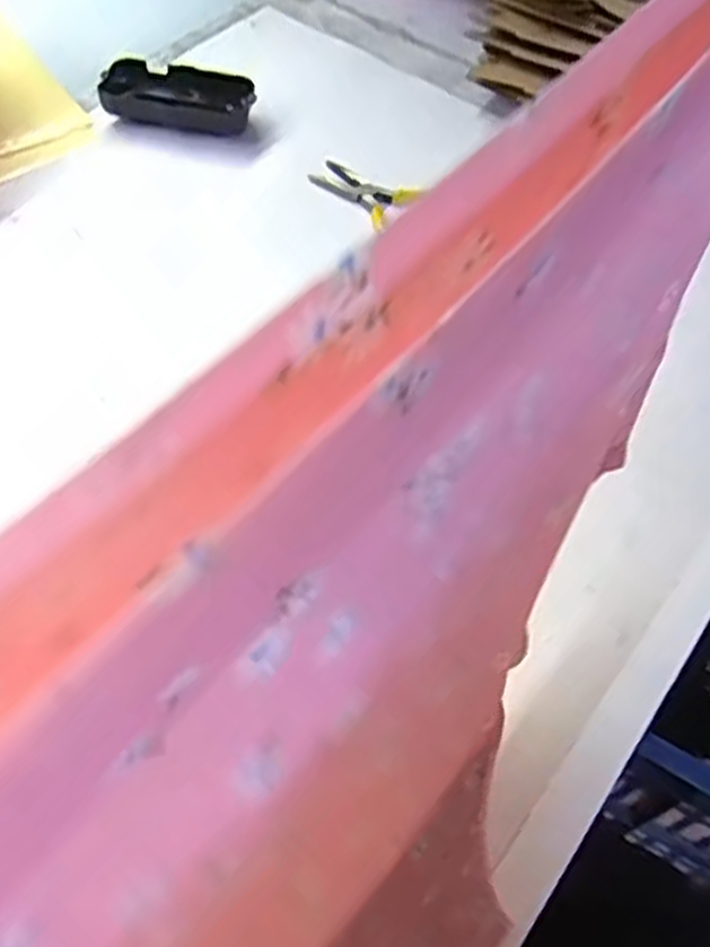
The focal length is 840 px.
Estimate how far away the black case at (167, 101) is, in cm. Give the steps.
Edges: (98, 82), (250, 110)
Real size ≈ 11.6 cm
Apparent size = sqrt((250 - 98)^2 + (110 - 82)^2) = 155 px
Depth = focal length * real size / apparent size = 840 * 11.6 / 155 = 62.9 cm
